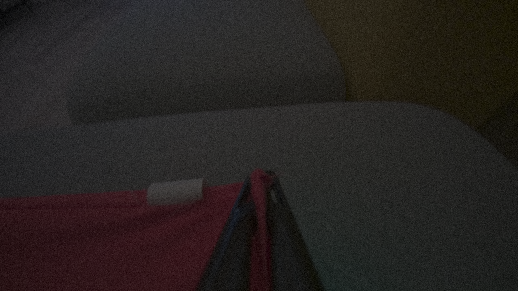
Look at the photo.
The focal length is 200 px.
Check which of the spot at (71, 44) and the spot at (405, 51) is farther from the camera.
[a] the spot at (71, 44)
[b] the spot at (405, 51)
[a]
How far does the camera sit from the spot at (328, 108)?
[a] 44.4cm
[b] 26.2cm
[b]
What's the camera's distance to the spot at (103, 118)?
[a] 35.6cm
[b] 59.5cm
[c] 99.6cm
[a]
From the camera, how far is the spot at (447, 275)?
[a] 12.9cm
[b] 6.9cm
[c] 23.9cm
[a]
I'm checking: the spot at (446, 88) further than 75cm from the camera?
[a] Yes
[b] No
[b]
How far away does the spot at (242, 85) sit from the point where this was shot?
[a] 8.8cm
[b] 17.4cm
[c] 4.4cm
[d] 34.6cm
[d]
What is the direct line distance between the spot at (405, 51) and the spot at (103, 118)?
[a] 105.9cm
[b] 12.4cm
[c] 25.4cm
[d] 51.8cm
[d]
